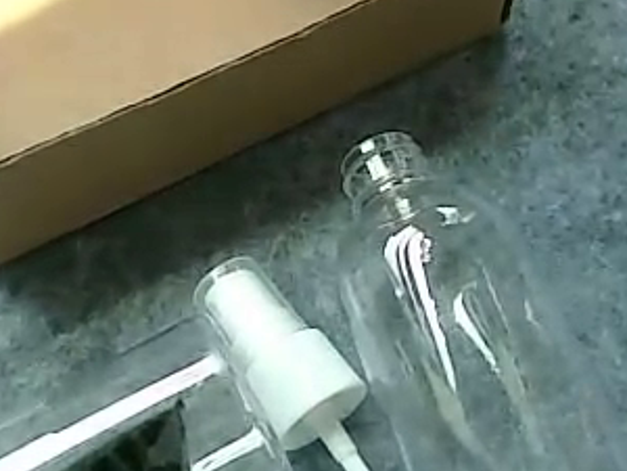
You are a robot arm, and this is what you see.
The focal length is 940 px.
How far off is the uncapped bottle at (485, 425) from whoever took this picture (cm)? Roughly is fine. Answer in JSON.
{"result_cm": 21}
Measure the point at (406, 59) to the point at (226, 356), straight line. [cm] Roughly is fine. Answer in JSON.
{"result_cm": 9}
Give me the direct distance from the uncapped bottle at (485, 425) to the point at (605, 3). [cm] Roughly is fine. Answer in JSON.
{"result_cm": 12}
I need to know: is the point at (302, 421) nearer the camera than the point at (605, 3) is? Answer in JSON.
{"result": true}
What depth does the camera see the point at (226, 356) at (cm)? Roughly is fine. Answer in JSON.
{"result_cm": 22}
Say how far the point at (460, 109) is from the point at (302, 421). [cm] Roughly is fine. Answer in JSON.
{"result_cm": 9}
